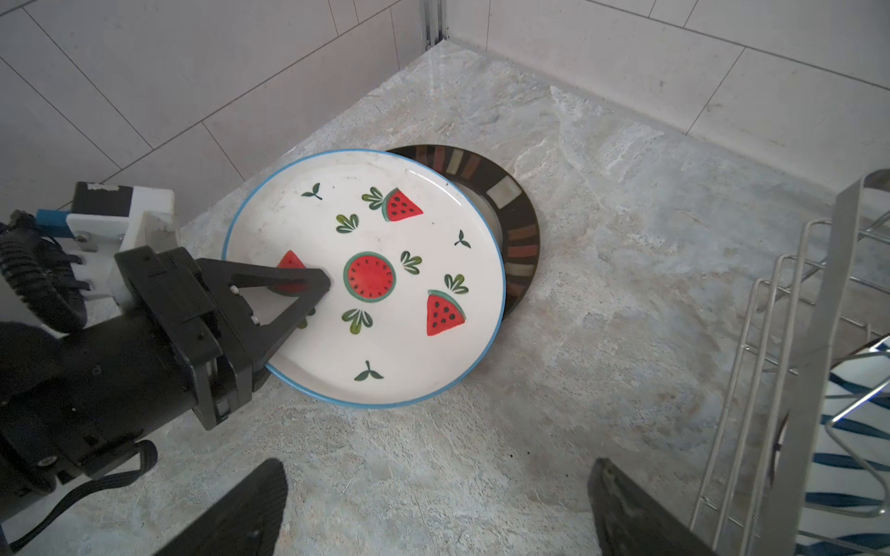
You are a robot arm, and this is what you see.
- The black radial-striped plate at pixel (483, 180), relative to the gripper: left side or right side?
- right
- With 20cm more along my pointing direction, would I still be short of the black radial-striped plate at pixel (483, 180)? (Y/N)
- Y
